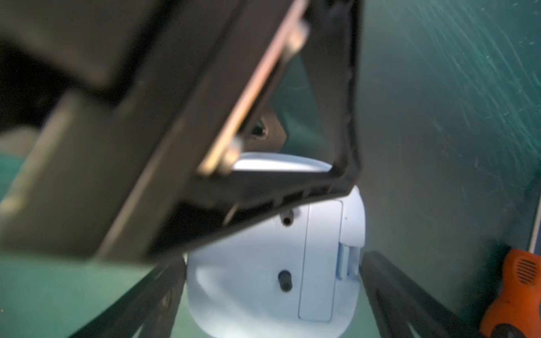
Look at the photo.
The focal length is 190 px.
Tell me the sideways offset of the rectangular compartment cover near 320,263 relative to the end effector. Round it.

right: 2 centimeters

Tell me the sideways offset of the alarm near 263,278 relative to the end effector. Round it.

left: 1 centimeter

